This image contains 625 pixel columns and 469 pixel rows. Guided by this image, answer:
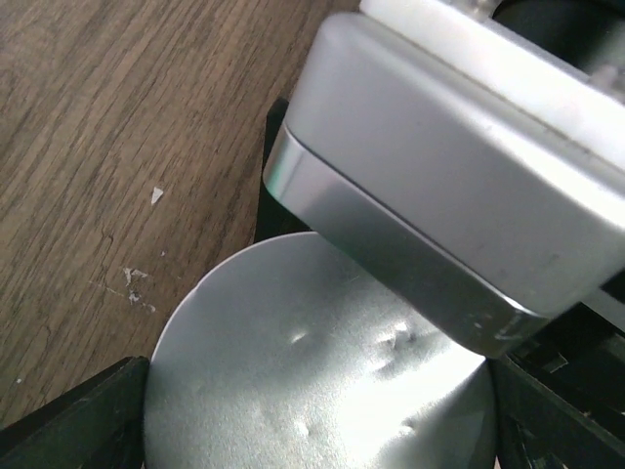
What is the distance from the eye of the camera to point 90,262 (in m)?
0.166

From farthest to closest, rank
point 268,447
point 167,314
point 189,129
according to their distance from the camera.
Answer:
point 189,129 > point 167,314 > point 268,447

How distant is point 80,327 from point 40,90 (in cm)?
12.3

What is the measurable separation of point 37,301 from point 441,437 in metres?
0.168

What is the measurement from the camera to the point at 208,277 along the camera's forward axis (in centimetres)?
9.4

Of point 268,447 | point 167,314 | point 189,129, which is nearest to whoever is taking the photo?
point 268,447

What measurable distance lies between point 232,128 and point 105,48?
0.279 feet

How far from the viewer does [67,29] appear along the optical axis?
7.88 inches

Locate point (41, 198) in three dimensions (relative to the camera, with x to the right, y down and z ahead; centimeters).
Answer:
(-12.7, -1.8, 17.5)

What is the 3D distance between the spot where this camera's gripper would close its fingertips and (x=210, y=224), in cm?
9.7

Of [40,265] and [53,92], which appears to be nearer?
[40,265]

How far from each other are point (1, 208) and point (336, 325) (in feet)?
0.576

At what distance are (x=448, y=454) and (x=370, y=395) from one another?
21 mm

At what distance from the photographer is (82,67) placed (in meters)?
0.193

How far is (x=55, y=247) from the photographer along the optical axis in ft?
0.553

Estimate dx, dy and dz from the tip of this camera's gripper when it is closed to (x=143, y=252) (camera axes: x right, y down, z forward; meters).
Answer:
(-0.076, -0.028, 0.072)

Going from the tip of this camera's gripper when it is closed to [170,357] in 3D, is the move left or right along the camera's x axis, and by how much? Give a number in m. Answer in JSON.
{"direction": "left", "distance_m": 0.035}

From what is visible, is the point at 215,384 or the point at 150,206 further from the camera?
the point at 150,206

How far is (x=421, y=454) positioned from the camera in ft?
0.270

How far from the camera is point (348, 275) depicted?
0.307 ft

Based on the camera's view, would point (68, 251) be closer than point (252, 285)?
No

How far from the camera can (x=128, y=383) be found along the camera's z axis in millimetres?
83

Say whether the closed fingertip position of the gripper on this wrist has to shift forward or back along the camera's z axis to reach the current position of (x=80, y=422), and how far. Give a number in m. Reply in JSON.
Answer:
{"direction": "back", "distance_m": 0.028}

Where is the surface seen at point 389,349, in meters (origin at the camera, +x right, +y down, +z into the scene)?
(0.017, 0.026, 0.088)

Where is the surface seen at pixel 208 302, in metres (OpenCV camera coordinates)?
(-0.026, 0.015, 0.092)

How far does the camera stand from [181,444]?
0.272 ft

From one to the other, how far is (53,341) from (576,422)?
7.11 inches
